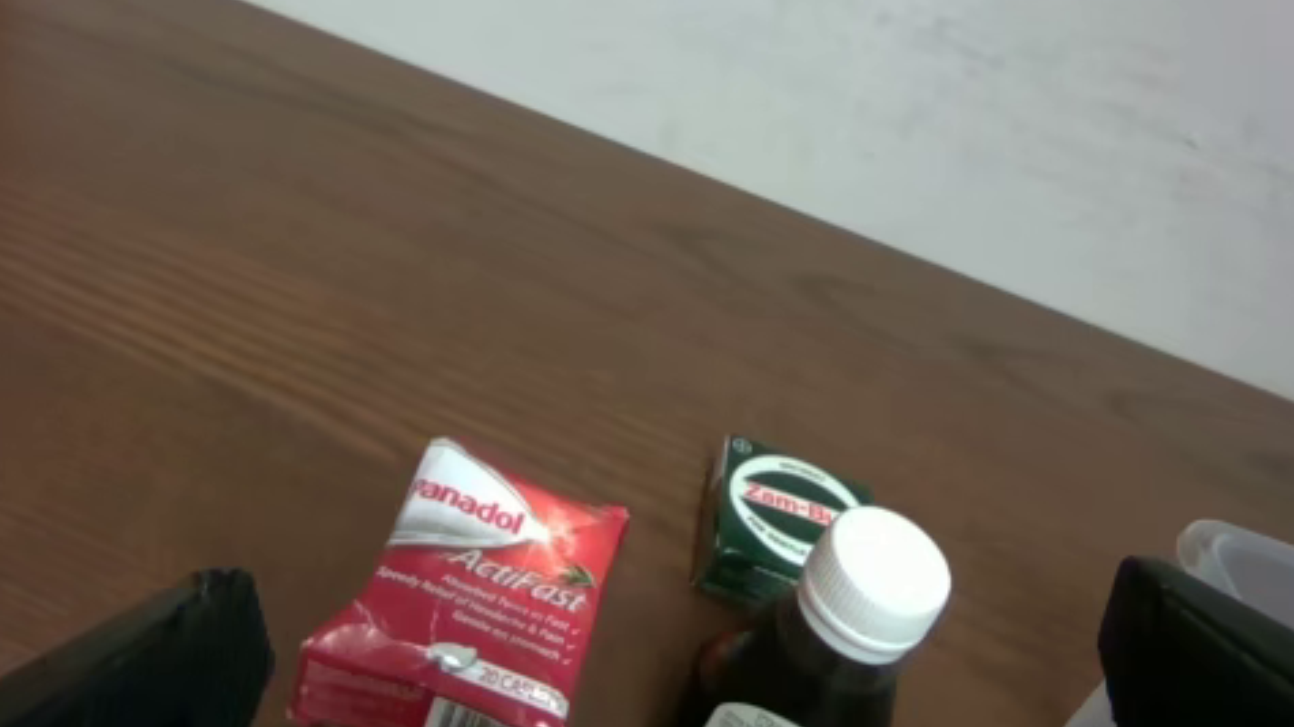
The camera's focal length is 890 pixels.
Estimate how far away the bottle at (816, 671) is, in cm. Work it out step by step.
True size ≈ 3.9 cm
Edge pixels: (741, 632), (890, 711)
Apparent size = √((890 − 741)² + (711 − 632)²) = 169 px
Depth = focal length × true size / apparent size = 890 × 3.9 / 169 = 20.5 cm
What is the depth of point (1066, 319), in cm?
62.9
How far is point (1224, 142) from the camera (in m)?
0.564
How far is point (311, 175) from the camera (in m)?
0.467
